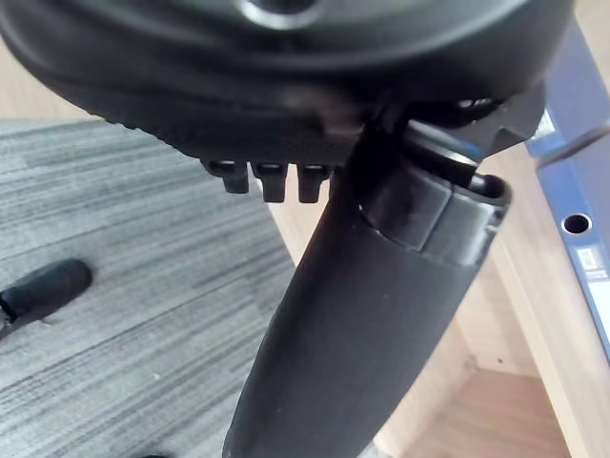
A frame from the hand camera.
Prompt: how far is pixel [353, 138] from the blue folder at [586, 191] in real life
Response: Best guess: 15.4 in.

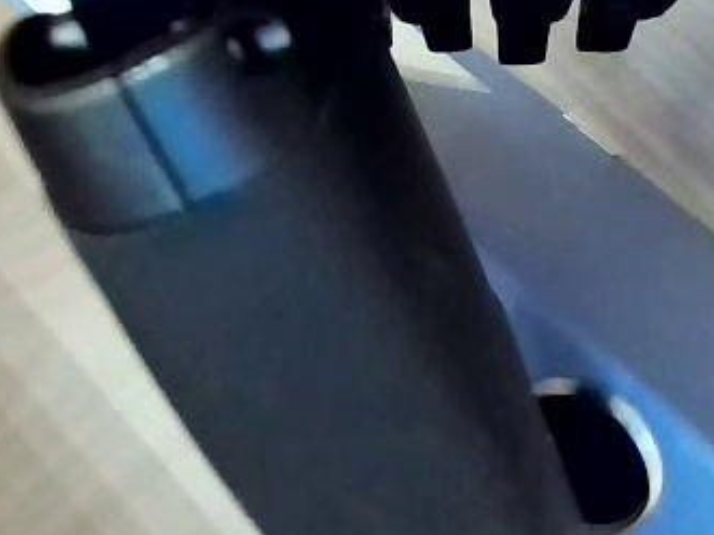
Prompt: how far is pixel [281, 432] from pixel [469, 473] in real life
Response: Best guess: 0.8 in.

